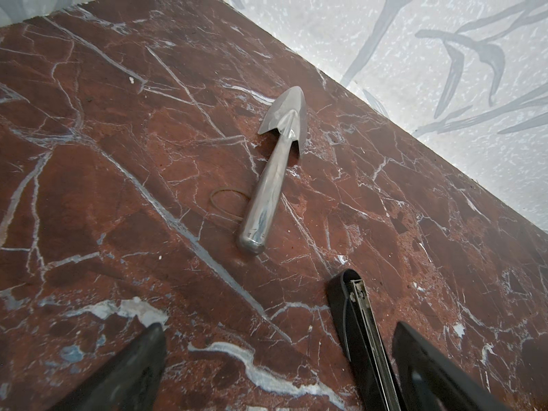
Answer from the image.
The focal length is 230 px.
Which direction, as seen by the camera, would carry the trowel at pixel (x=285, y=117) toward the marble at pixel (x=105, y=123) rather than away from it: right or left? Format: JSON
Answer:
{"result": "left"}
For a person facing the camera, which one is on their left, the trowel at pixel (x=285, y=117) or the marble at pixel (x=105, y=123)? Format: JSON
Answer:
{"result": "the trowel"}
